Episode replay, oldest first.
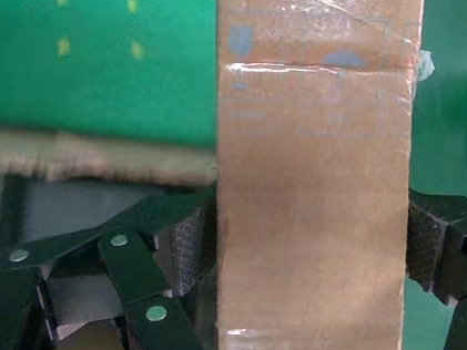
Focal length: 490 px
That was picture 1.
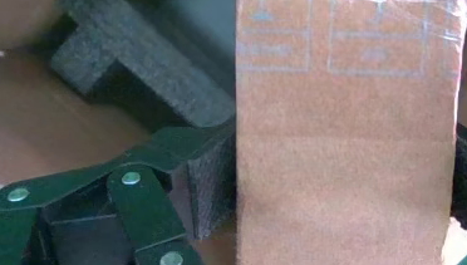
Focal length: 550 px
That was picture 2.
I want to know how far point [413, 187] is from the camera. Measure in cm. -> It's roughly 12.8 centimeters from the lens.
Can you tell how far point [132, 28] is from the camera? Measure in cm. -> Around 46.2 centimeters.
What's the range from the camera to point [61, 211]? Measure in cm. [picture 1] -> 55.3 centimeters, roughly.
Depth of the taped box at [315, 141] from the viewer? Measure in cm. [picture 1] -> The camera is 12.3 centimeters from the taped box at [315, 141].
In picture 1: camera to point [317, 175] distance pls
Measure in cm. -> I'd estimate 12.5 centimeters.
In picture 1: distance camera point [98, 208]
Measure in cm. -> It's about 55.8 centimeters away.
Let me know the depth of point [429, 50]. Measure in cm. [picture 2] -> The camera is 11.7 centimeters from point [429, 50].
